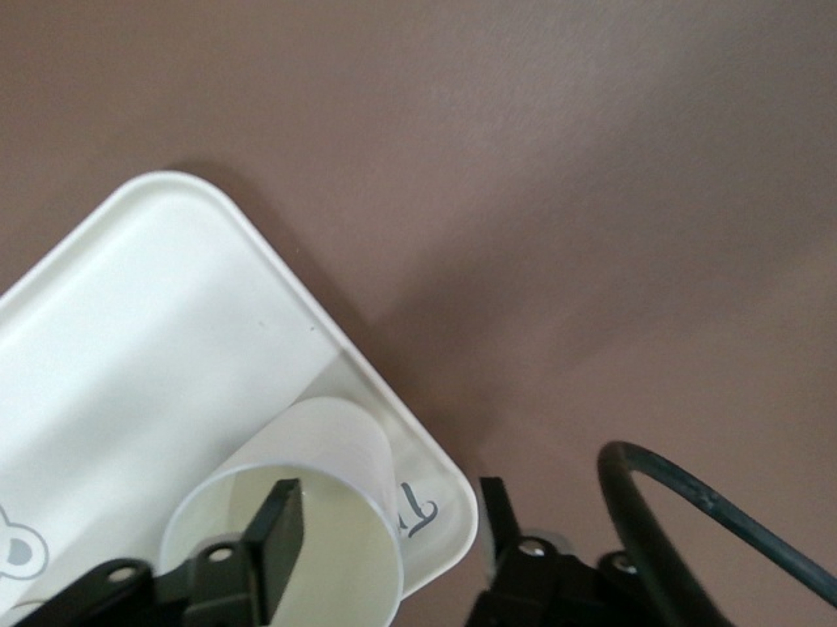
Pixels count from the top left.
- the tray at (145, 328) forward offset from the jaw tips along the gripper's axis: 6.8 cm.
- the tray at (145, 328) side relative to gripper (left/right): Left.
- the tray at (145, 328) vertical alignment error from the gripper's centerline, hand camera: 4.6 cm up.
